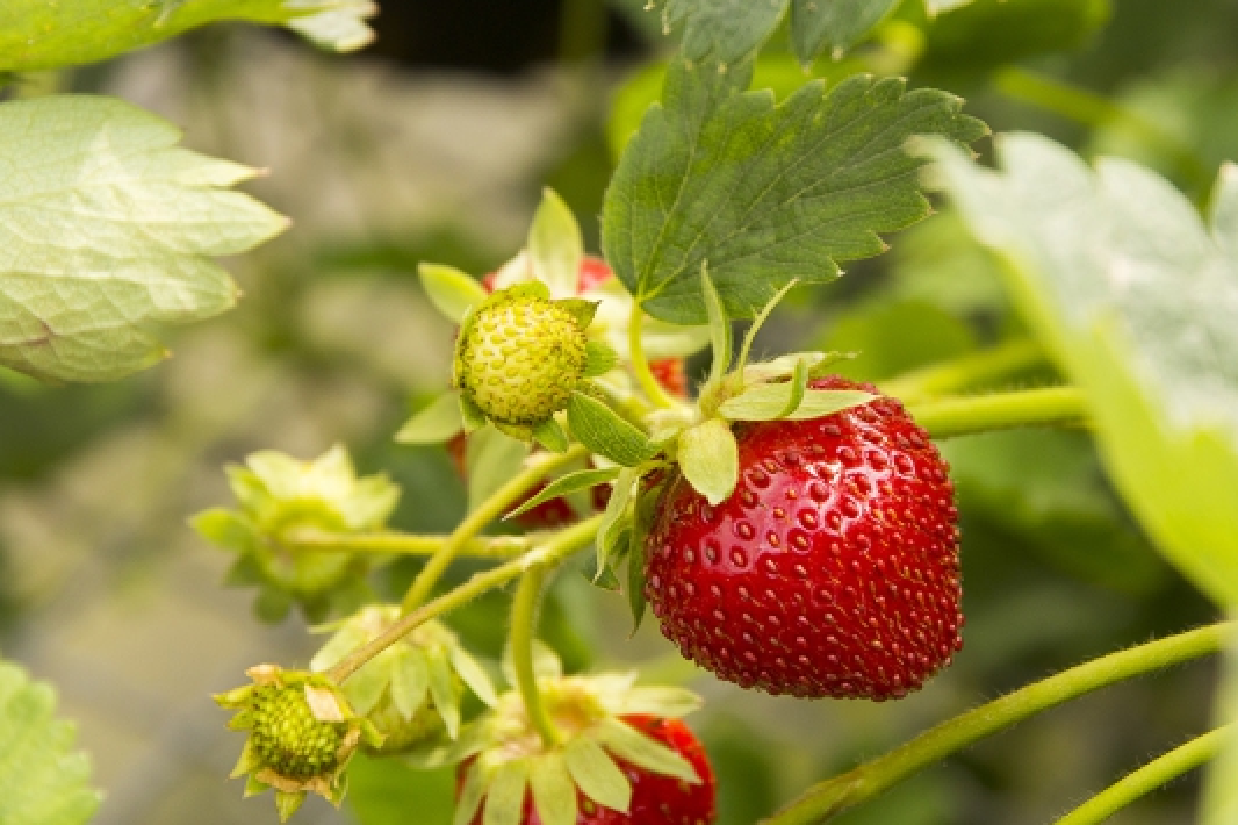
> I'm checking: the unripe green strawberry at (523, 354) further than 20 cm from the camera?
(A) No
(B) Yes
B
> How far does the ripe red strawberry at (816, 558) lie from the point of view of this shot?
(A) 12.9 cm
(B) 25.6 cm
B
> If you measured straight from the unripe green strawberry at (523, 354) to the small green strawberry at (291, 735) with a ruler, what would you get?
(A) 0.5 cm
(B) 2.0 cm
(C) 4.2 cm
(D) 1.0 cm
C
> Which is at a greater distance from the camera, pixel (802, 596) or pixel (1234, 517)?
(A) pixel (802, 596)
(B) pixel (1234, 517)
A
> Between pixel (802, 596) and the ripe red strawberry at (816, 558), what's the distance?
0.4 cm
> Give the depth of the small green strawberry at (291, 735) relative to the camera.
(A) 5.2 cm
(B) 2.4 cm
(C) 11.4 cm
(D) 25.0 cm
D
